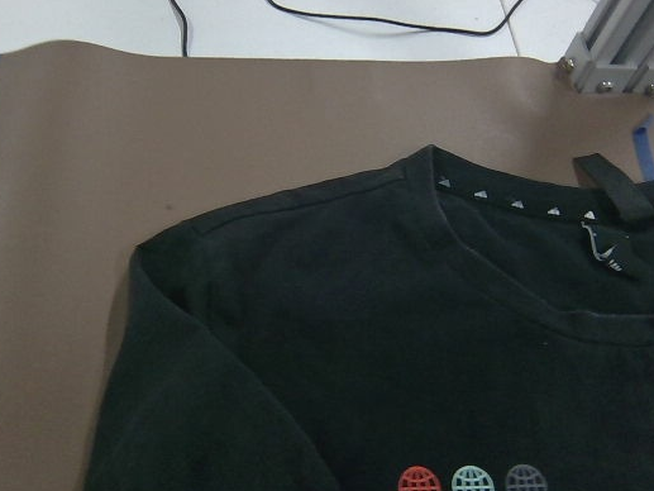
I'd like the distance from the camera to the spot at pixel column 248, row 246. 29.8 centimeters
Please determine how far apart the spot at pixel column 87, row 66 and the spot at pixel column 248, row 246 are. 16.5 centimeters
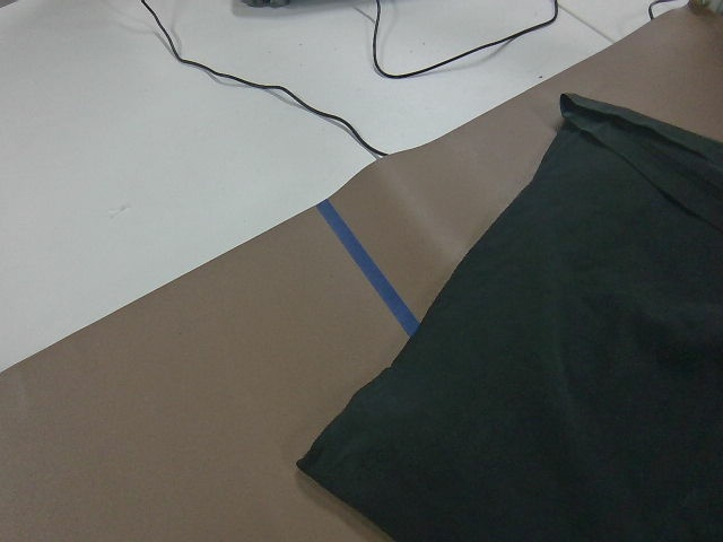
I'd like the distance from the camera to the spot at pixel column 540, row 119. 40.5 centimeters
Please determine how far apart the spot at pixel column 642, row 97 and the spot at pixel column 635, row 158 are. 6.9 centimeters
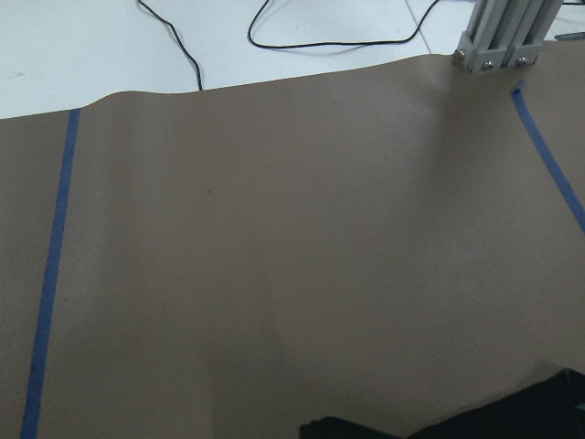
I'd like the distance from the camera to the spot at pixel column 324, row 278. 30.4 centimeters
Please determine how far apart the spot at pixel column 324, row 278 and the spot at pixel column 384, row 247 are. 5.0 centimeters
